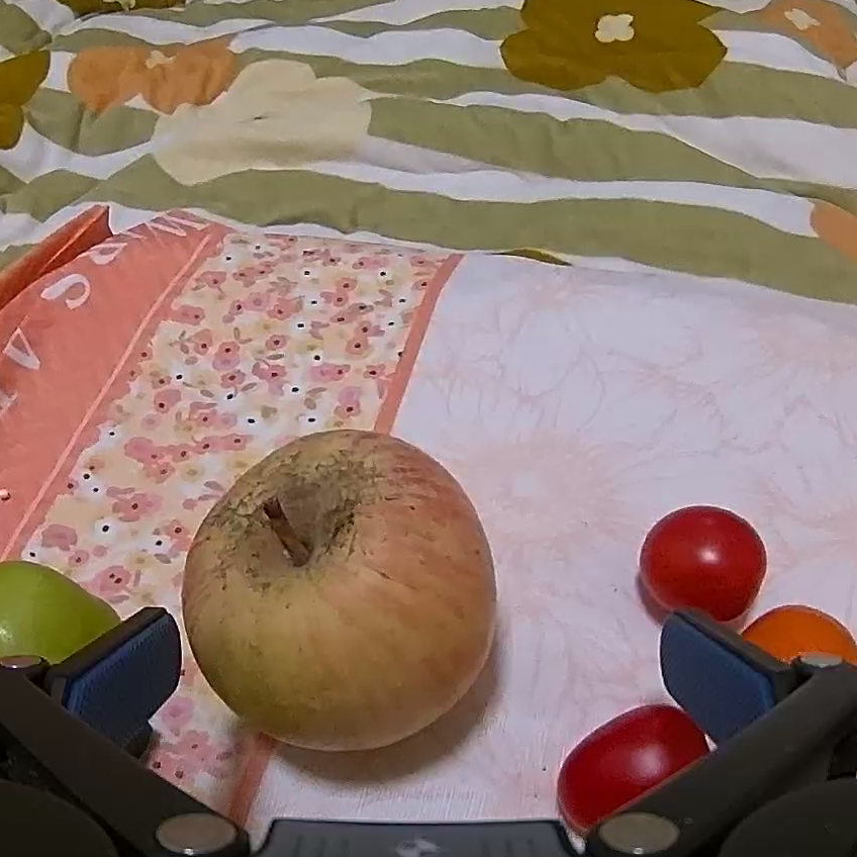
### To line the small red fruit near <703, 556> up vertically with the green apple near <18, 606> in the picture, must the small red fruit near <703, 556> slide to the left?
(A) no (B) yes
B

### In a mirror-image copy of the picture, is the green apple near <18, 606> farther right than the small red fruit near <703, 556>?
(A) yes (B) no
A

